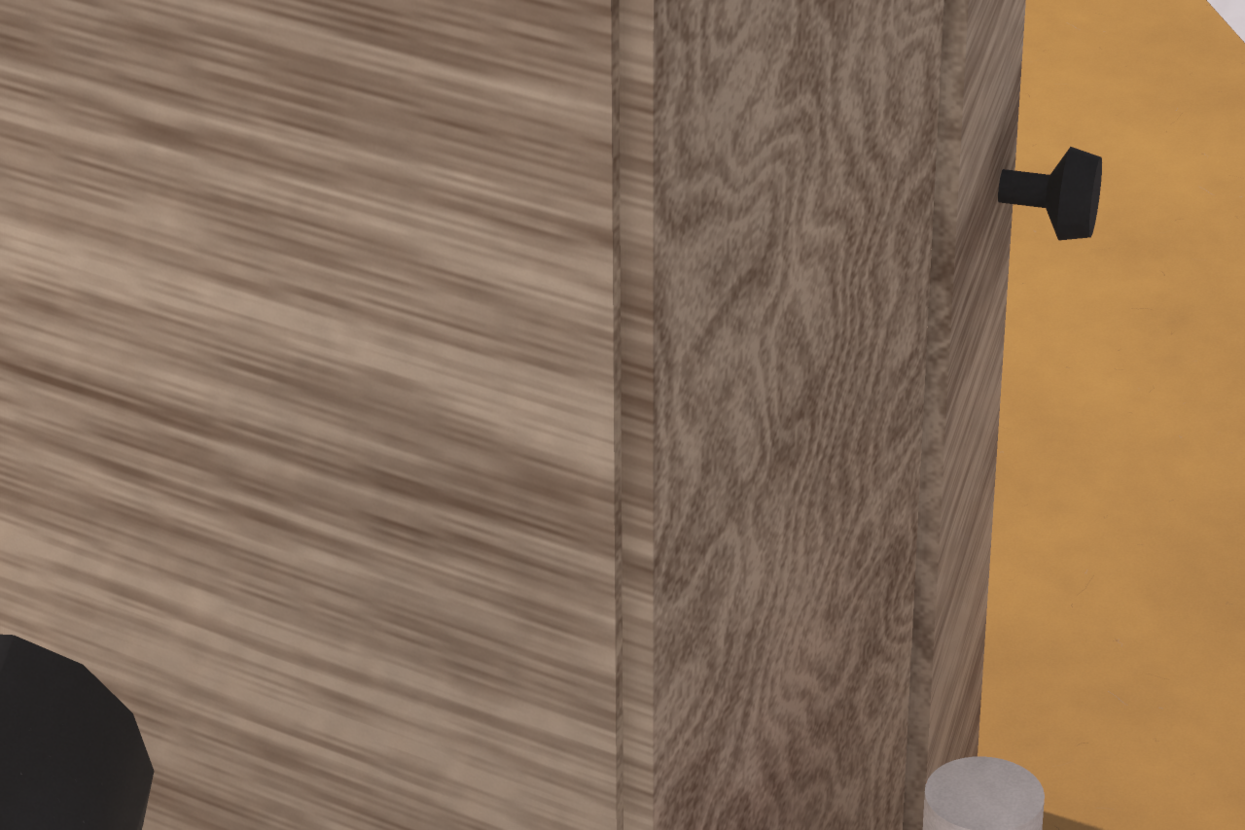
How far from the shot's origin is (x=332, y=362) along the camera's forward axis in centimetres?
84.9

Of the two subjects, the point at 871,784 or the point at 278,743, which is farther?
the point at 871,784

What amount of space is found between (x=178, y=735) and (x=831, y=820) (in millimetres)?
188

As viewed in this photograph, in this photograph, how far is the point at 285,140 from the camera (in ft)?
2.695

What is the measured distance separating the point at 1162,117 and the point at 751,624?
0.753 m

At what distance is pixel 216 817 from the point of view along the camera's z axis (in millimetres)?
956

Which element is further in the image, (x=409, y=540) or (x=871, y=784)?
(x=871, y=784)

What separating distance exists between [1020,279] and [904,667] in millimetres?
485

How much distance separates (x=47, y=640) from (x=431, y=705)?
12.9 centimetres

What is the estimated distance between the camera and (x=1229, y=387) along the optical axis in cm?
139.5

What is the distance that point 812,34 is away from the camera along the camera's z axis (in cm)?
83.1

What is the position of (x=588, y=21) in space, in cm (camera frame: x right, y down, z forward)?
(-0.7, -8.6, 75.9)

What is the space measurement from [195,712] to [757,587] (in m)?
0.161

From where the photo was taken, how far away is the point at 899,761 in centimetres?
102.8

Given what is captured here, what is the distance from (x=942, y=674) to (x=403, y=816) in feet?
0.665

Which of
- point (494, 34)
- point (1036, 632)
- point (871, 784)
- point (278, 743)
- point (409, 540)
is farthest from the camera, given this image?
point (1036, 632)

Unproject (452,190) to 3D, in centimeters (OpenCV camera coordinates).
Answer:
(-3.9, -5.2, 80.3)

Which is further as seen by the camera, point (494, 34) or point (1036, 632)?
point (1036, 632)

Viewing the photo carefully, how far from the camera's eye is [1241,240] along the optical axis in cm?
149.6

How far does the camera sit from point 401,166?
0.807 meters

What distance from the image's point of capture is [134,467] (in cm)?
90.4

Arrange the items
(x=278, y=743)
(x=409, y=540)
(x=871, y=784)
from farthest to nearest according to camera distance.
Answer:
(x=871, y=784)
(x=278, y=743)
(x=409, y=540)

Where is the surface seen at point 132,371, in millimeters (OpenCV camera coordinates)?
(-125, -11, 887)
